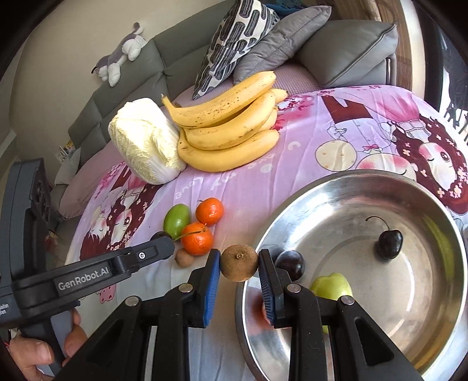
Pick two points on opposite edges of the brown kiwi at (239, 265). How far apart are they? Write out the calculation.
True size ≈ 2.5 cm
Endpoints: (239, 244), (239, 282)
Apparent size = 282 - 244 = 38 px
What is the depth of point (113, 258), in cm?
8.3
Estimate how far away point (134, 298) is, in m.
0.07
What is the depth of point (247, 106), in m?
0.25
